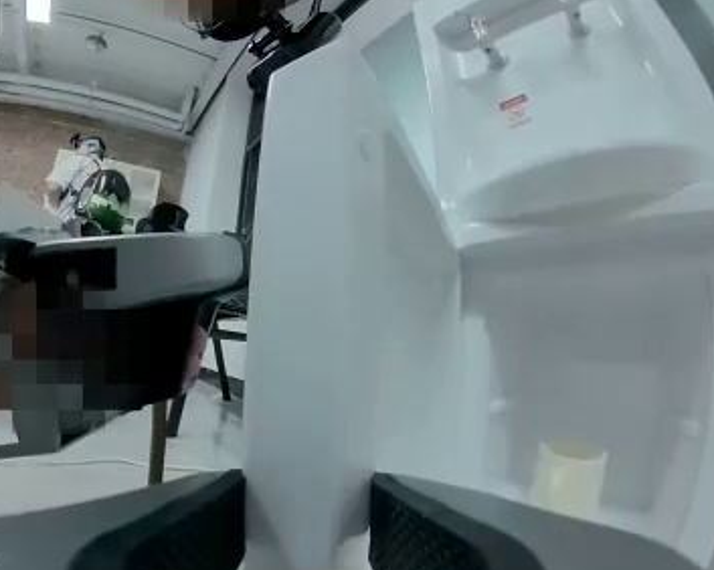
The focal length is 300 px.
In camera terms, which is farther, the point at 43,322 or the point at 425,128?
the point at 425,128

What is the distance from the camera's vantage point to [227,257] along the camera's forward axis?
0.128 meters

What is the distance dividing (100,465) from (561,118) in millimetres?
935

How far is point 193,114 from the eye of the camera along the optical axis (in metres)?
2.821

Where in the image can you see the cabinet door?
(312, 286)

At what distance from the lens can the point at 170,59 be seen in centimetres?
225.1

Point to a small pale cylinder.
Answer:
(567, 473)

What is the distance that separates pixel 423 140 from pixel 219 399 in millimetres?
1402

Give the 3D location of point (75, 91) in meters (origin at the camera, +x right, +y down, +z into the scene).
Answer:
(-2.440, -1.898, 1.903)

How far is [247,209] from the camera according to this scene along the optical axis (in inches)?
89.00

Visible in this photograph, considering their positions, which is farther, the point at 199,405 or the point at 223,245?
the point at 199,405

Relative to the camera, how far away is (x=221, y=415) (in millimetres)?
954

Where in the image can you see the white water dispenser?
[555,128]

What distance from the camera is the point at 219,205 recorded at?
215.9 cm

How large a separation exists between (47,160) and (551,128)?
11.886 ft

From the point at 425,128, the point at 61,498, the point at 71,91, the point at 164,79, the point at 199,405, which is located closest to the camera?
the point at 61,498

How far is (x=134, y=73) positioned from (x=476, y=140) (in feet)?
11.624

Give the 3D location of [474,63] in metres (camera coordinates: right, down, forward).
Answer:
(0.161, -0.296, 0.366)

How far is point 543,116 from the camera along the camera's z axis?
11.87 inches

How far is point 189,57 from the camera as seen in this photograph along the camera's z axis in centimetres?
228.8
